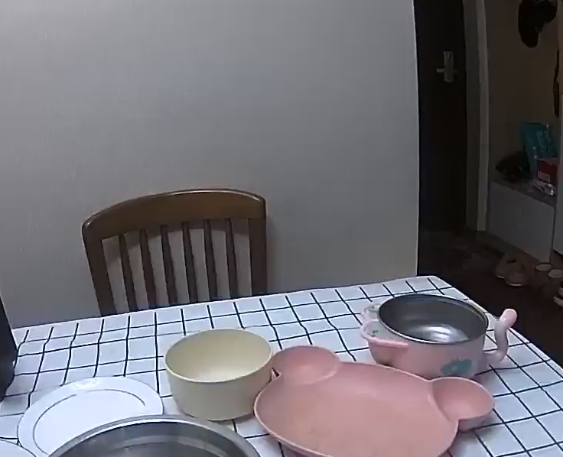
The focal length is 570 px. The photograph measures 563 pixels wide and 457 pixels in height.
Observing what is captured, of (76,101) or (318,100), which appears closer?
(76,101)

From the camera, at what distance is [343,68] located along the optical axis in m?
1.43

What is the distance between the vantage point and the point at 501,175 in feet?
10.37

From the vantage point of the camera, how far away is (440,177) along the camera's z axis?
3308 mm

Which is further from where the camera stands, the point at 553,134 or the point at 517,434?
the point at 553,134

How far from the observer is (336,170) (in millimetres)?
1493

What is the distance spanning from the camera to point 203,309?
810 millimetres

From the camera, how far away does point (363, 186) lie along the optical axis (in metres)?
1.52

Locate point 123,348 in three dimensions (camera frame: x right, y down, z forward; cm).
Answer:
(-20.3, 15.1, 70.0)

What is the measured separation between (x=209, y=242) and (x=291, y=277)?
24.8cm

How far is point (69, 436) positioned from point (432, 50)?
3.07 meters

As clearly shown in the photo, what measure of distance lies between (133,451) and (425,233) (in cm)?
309.3

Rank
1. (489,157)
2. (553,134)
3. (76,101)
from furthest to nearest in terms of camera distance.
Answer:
1. (489,157)
2. (553,134)
3. (76,101)

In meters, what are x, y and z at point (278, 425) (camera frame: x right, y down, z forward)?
(-0.001, 0.183, 0.511)

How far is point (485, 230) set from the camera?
10.816 ft

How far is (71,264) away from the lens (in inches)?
54.38

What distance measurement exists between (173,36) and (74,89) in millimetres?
267

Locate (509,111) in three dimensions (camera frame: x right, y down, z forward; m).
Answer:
(1.336, -0.729, 3.129)

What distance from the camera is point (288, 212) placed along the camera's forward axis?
4.886ft

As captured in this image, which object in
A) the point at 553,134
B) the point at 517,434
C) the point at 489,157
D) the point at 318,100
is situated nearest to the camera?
the point at 517,434

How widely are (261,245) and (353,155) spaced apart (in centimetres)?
34.2

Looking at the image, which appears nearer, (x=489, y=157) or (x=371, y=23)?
(x=371, y=23)

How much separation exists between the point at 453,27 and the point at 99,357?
119.44 inches
